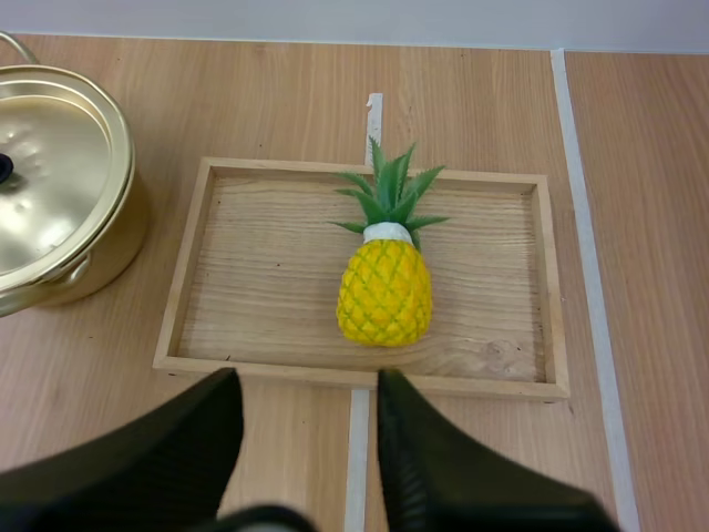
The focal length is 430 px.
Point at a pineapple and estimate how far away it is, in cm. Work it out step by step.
Position in the image: (384, 304)
Edges: (387, 346), (393, 160)
Size in the image = √((393 − 387)² + (346 − 160)²) = 186 px
True size ≈ 11.2 cm
Distance = focal length × true size / size in the image = 430 × 11.2 / 186 = 25.9 cm
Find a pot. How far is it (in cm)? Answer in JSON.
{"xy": [72, 193], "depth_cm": 26.1}
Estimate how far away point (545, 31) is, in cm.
37.5
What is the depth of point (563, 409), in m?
0.28
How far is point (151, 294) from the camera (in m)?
0.31
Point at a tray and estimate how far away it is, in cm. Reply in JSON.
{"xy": [261, 261], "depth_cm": 31.1}
